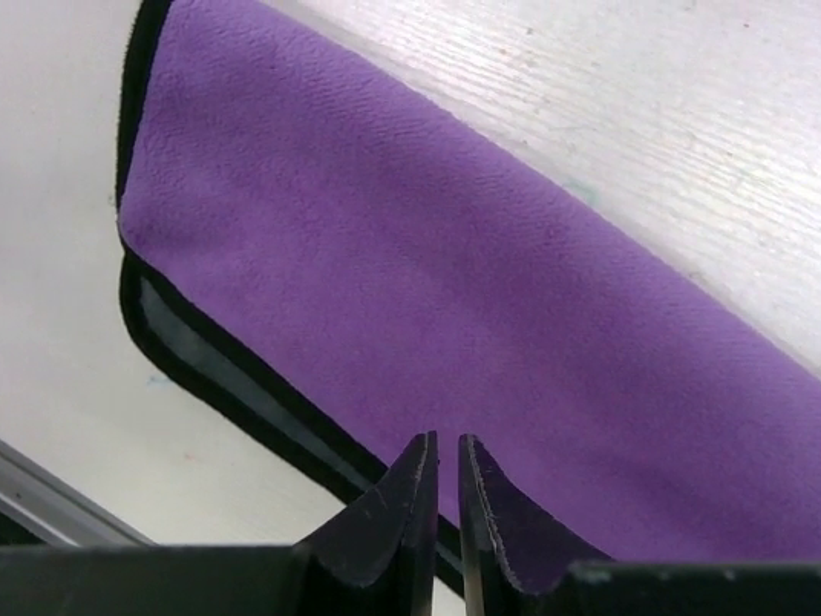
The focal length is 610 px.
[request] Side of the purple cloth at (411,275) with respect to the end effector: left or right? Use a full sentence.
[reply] To center on the purple cloth, the arm must translate left.
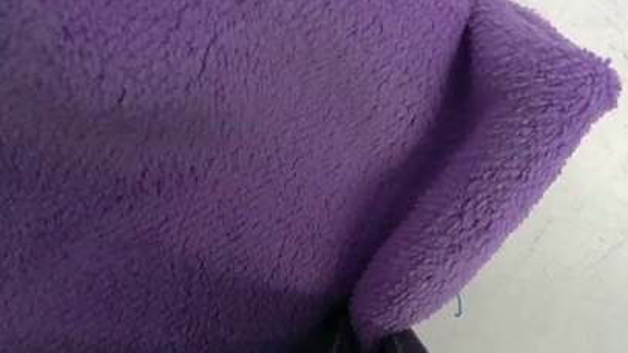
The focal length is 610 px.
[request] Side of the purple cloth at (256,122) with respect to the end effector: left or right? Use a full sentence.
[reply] To center on the purple cloth, the arm must translate left.
